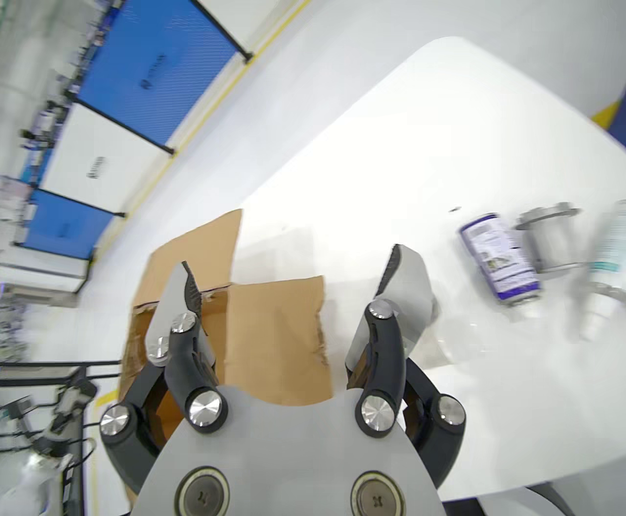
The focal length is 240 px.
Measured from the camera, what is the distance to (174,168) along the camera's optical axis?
2.84 metres

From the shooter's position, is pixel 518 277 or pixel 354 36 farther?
pixel 354 36

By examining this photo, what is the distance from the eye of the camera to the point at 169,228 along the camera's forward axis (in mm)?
2485

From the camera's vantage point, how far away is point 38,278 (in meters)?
3.43

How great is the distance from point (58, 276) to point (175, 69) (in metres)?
3.57

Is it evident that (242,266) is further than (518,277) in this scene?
Yes

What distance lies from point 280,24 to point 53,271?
460.3 centimetres

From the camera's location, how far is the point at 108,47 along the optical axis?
1.92 m

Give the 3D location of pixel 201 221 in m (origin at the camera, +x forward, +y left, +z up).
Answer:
(2.126, 0.876, 0.275)

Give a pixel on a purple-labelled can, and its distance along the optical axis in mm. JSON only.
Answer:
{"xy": [500, 259], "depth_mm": 228}

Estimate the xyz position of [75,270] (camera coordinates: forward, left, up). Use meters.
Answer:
(3.775, 3.623, -0.294)

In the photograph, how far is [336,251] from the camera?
0.41 m

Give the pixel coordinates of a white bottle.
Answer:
[604, 274]

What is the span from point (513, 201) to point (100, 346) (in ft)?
13.06

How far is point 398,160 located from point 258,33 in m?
2.71

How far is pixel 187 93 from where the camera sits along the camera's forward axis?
7.979 ft

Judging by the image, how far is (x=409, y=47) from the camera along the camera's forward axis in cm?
122.4

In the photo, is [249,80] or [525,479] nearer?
[525,479]

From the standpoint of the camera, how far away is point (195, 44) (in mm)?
2101
